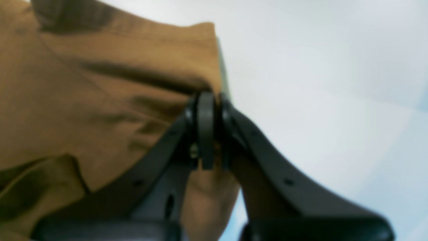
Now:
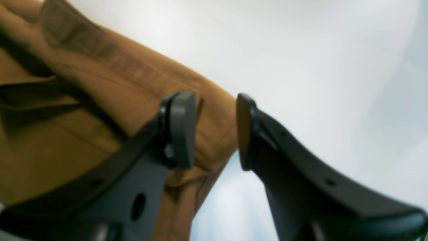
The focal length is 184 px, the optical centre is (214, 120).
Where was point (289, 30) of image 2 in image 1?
[242, 86]
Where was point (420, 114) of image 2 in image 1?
out of view
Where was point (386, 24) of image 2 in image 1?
[396, 61]
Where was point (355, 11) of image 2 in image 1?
[349, 44]
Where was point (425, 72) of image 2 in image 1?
out of view
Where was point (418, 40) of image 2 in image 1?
out of view
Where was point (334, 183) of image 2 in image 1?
on the gripper
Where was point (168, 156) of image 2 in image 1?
on the gripper
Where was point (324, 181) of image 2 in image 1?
on the gripper
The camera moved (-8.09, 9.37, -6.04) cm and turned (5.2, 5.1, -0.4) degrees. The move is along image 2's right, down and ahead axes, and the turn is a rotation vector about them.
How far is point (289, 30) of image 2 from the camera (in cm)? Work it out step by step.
Same point in image 1: (242, 86)
Lens distortion: small
With the camera's turn undone = (242, 86) rotated by (-5.2, -5.1, 0.4) degrees = (225, 103)
Shift in y = 103 - 30 = 73 px
Pixels from centre = 103 - 120 = -17 px
Depth = (focal length × move down - pixels from centre × move ahead) / shift = (184 × 9.37 - (-17) × (-6.04)) / 73 = (1724.08 - 102.68) / 73 = 1621.4 / 73 = 22.2 cm
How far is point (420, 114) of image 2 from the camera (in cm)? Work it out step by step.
Same point in image 1: out of view, so can't triangulate
Depth ≈ 23.9 cm
